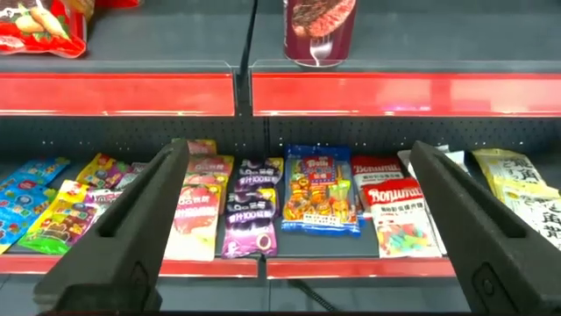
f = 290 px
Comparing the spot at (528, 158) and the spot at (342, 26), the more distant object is the spot at (528, 158).
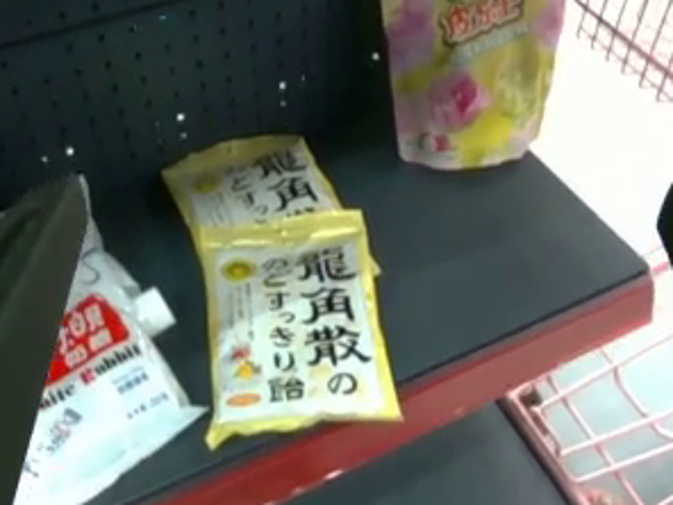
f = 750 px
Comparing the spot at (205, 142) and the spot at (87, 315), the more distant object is the spot at (205, 142).
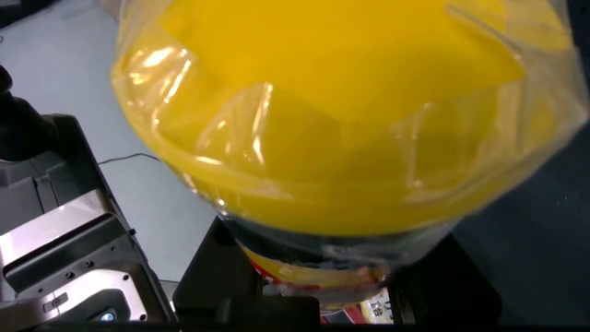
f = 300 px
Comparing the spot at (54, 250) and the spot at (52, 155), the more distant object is the spot at (52, 155).
